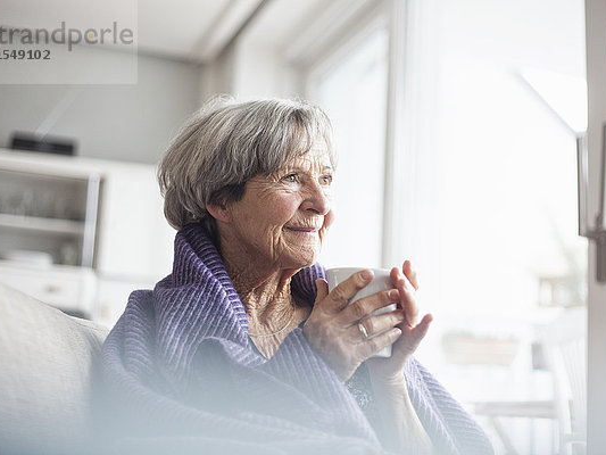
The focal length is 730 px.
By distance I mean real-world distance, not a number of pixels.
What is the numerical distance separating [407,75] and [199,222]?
2.24 m

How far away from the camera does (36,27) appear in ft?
15.1

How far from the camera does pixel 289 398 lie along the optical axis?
844 mm

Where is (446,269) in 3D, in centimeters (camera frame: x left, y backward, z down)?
(-78, -398, 23)

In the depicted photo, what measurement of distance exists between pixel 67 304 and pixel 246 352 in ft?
11.9

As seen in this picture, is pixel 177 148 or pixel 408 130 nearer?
pixel 177 148

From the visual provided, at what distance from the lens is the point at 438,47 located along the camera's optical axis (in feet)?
10.1

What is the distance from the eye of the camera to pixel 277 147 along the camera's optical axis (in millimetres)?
1135

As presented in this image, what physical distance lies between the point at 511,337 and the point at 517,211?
2.26 feet

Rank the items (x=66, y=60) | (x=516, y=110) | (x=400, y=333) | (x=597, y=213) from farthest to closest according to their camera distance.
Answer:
(x=66, y=60), (x=516, y=110), (x=597, y=213), (x=400, y=333)

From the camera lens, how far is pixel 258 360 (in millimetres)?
921

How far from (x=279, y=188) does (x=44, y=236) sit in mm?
3917

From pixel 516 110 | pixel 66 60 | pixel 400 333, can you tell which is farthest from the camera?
pixel 66 60

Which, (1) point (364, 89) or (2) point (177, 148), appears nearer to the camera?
(2) point (177, 148)

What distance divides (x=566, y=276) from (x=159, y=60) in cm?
308

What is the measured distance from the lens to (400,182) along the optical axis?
319cm

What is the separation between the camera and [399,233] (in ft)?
10.3

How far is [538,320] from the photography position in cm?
410

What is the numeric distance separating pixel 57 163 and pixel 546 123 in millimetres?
2826

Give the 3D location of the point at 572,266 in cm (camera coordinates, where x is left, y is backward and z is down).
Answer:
(-145, -394, 21)

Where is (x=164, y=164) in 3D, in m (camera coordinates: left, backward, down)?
(0.23, -1.24, -0.11)

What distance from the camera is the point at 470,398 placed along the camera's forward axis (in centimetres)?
417
